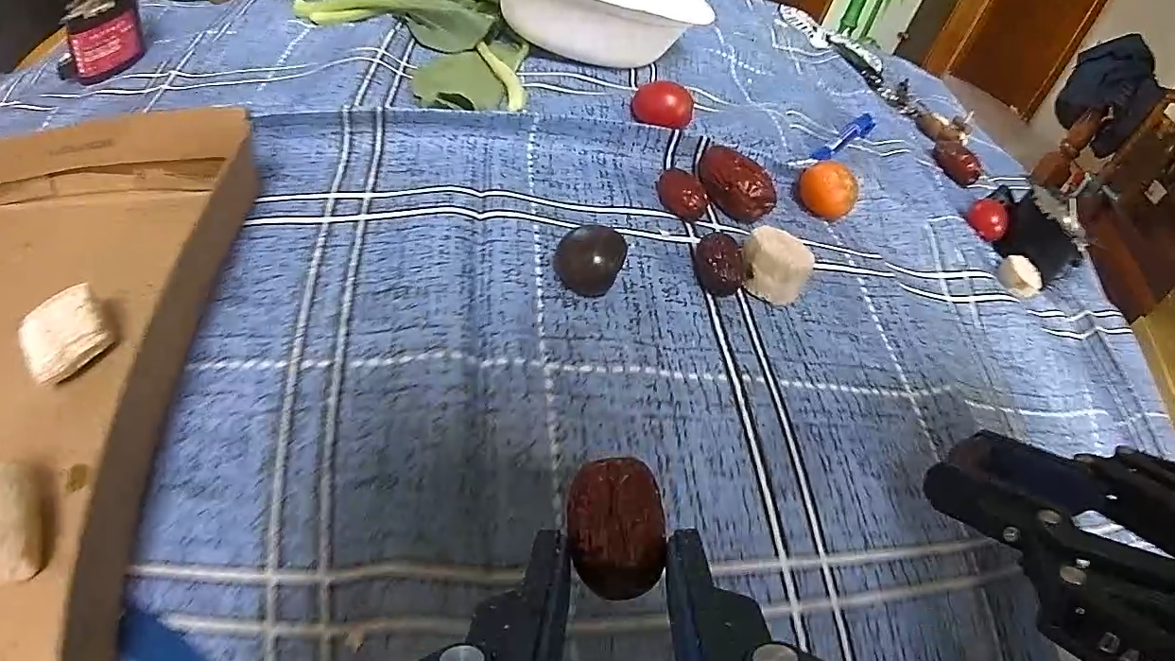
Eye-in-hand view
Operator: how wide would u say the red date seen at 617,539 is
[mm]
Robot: Probably around 21 mm.
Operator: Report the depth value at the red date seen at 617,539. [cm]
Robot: About 11.6 cm from the camera.
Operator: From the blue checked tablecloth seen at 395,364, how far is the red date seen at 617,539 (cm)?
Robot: About 10.0 cm apart.
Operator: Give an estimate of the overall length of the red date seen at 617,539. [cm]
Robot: 3.1 cm.
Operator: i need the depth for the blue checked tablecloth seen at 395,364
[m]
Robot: The depth is 0.175 m.
